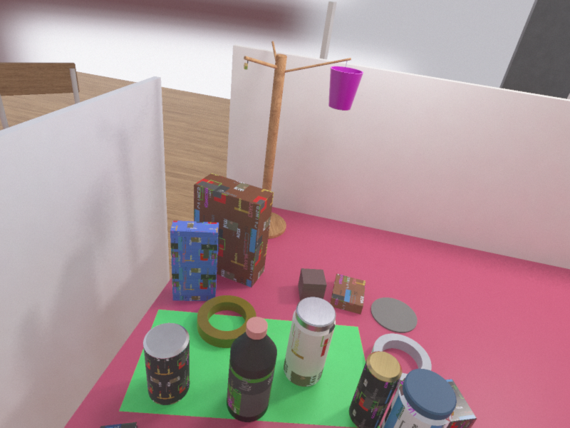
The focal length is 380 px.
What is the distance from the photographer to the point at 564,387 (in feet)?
2.391

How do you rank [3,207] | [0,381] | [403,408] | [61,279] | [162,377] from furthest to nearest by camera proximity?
1. [61,279]
2. [0,381]
3. [3,207]
4. [162,377]
5. [403,408]

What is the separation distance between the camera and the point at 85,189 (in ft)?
2.765

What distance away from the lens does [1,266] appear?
662 mm

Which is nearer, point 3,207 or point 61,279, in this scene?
point 3,207

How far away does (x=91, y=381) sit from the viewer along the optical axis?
1.041m

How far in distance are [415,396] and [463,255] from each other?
0.682 meters

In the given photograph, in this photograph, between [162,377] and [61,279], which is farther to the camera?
[61,279]

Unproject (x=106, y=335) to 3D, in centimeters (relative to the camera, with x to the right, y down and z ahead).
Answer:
(-50.7, 34.5, 107.0)

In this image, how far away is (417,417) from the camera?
0.497 metres

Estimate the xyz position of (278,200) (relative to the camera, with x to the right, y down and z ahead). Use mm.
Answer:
(-21, -43, 1168)

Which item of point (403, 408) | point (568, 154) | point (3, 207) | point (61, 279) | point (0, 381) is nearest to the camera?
point (403, 408)

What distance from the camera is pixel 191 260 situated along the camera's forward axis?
0.743 m

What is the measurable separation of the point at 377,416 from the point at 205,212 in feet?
1.644

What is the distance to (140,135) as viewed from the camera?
1.024 m

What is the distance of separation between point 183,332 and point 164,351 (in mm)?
41

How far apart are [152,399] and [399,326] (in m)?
0.503

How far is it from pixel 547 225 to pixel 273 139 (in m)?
0.789

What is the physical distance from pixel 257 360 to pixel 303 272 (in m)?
0.332

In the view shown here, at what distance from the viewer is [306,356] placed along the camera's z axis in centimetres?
61.4

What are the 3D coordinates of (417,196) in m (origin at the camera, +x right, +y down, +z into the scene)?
(0.376, -0.050, 1.073)

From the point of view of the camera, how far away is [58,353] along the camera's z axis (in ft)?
2.851
